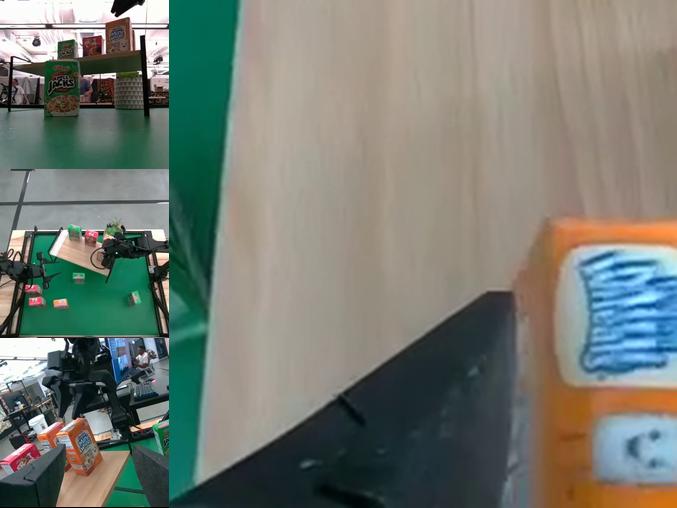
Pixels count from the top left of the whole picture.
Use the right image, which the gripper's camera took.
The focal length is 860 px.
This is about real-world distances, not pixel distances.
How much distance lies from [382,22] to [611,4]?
7.9 cm

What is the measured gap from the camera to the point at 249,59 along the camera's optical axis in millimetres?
278

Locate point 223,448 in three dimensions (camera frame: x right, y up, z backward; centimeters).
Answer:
(-4.9, -5.0, -24.2)

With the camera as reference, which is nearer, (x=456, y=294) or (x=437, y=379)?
(x=437, y=379)

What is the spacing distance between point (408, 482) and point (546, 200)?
8.09 inches

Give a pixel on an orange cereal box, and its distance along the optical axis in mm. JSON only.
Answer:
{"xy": [651, 435], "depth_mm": 122}

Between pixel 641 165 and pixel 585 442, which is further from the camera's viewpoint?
pixel 641 165

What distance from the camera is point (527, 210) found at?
265mm

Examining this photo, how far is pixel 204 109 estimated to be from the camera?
0.431 metres

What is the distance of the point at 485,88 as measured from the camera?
0.277 metres

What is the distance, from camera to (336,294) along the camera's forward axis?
0.255 m

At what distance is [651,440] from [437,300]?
138 mm

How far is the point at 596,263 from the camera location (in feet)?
0.431

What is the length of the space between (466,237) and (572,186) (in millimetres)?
37

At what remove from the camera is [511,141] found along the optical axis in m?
0.272

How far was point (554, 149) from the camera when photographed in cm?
27.2

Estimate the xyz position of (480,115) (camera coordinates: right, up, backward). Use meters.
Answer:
(0.019, 0.044, -0.274)

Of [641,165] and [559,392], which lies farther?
[641,165]
